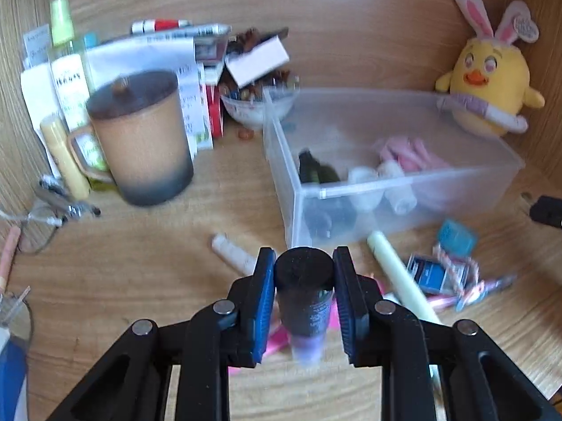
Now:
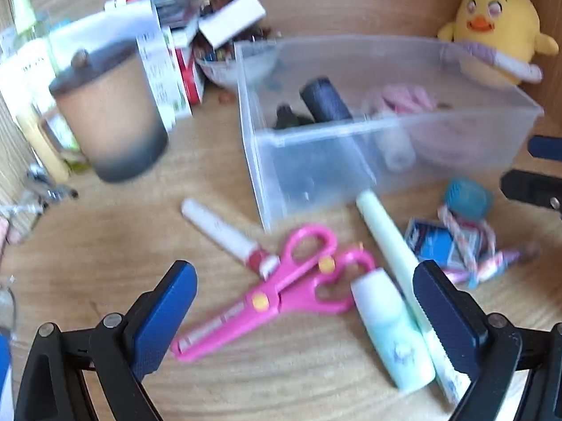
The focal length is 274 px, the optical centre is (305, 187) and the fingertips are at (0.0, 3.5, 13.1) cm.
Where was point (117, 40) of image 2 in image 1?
[153, 69]
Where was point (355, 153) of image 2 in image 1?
[369, 200]
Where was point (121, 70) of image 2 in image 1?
[164, 105]
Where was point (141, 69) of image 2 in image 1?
[178, 104]
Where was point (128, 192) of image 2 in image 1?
[156, 216]
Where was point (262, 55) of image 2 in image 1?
[282, 100]
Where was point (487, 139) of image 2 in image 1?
[475, 190]
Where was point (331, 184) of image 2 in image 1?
[349, 225]
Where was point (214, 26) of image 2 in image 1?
[241, 67]
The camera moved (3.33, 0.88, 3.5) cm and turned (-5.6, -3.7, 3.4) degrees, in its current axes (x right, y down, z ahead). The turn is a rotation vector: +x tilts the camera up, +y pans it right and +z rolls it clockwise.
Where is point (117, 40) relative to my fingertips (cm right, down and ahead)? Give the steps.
Same point in image 1: (153, 69)
Lens distortion: too large to triangulate
Depth by eye ≈ 18.2 cm
Right of the camera ≈ -17.5 cm
Down from the camera ≈ -13.7 cm
Offset = (right, down, depth) − fingertips = (-17.5, -13.7, 18.2) − (0.0, 3.5, 13.1) = (-17.5, -17.2, 5.1) cm
Is that point where the fingertips would close? no
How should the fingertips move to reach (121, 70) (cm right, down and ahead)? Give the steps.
Same point in image 1: (164, 105)
Lens distortion: too large to triangulate
Depth by eye ≈ 15.8 cm
Right of the camera ≈ -13.9 cm
Down from the camera ≈ -8.8 cm
Offset = (right, down, depth) − fingertips = (-13.9, -8.8, 15.8) − (0.0, 3.5, 13.1) = (-13.9, -12.3, 2.7) cm
Is that point where the fingertips would close? no
